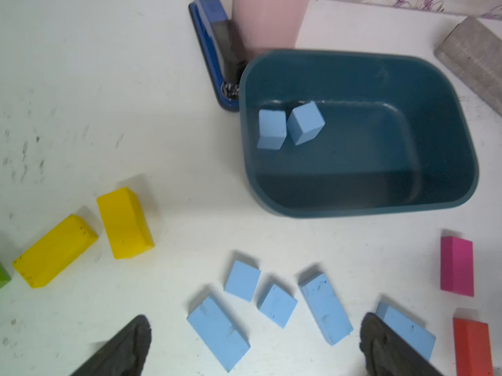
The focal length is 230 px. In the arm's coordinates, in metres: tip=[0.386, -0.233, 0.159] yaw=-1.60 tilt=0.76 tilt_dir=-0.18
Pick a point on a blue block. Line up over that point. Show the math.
Blue block: pixel (221, 334)
Where the gripper would land: (238, 292)
Offset right in the picture ≈ -0.016 m
Offset up in the picture ≈ -0.034 m
Picture right, in the arm's axes = (cos(yaw), sin(yaw)) = (cos(-1.60), sin(-1.60)) = (-0.029, -1.000)
Picture up, in the arm's axes = (-sin(yaw), cos(yaw)) = (1.000, -0.029)
Move = offset right · picture right + offset up · picture up = -0.016 · (-0.029, -1.000) + (-0.034) · (1.000, -0.029) = (-0.034, 0.017) m
Goal = tip + move = (0.386, -0.233) + (-0.034, 0.017) = (0.352, -0.216) m
Distance to move = √((-0.034)² + 0.017²) = 0.038 m
Lined up before moving (within 0.02 m)? 0.038 ≥ 0.02, so no
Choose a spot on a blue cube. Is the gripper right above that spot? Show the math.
Blue cube: pixel (277, 304)
Where the gripper would land: (238, 292)
Offset right in the picture ≈ 0.038 m
Offset up in the picture ≈ -0.011 m
Picture right, in the arm's axes = (cos(yaw), sin(yaw)) = (cos(-1.60), sin(-1.60)) = (-0.029, -1.000)
Picture up, in the arm's axes = (-sin(yaw), cos(yaw)) = (1.000, -0.029)
Move = offset right · picture right + offset up · picture up = 0.038 · (-0.029, -1.000) + (-0.011) · (1.000, -0.029) = (-0.012, -0.038) m
Goal = tip + move = (0.386, -0.233) + (-0.012, -0.038) = (0.374, -0.271) m
Distance to move = √((-0.012)² + (-0.038)²) = 0.040 m
Lined up (within 0.02 m)? 0.040 ≥ 0.02, so no
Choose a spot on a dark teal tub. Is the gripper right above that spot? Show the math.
Dark teal tub: pixel (389, 158)
Where the gripper would land: (238, 292)
Offset right in the picture ≈ 0.194 m
Offset up in the picture ≈ 0.149 m
Picture right, in the arm's axes = (cos(yaw), sin(yaw)) = (cos(-1.60), sin(-1.60)) = (-0.029, -1.000)
Picture up, in the arm's axes = (-sin(yaw), cos(yaw)) = (1.000, -0.029)
Move = offset right · picture right + offset up · picture up = 0.194 · (-0.029, -1.000) + 0.149 · (1.000, -0.029) = (0.143, -0.198) m
Goal = tip + move = (0.386, -0.233) + (0.143, -0.198) = (0.529, -0.431) m
Distance to move = √(0.143² + (-0.198)²) = 0.244 m
Lined up (within 0.02 m)? 0.244 ≥ 0.02, so no
